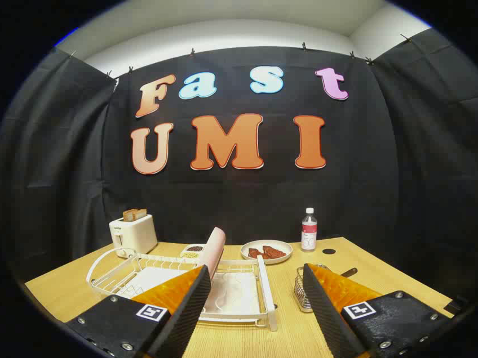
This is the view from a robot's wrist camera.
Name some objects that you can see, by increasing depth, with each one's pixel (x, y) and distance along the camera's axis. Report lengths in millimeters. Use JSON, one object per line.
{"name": "metal wire basket", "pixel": [303, 301], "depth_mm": 305}
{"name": "white wire dish rack", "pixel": [240, 291], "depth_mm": 400}
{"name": "white toaster", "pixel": [139, 235], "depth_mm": 574}
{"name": "bread slice", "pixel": [131, 215], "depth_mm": 592}
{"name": "clear plastic bottle", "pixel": [309, 223], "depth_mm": 673}
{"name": "white plate", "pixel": [284, 247], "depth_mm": 715}
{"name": "pink letter", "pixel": [330, 79], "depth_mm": 795}
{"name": "blue letter", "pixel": [267, 79], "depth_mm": 803}
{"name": "orange letter", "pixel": [157, 89], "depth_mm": 806}
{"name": "blue letter", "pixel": [199, 84], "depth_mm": 807}
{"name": "orange letter", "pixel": [243, 134], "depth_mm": 828}
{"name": "orange letter", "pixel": [310, 156], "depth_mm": 843}
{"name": "orange letter", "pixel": [140, 163], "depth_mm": 848}

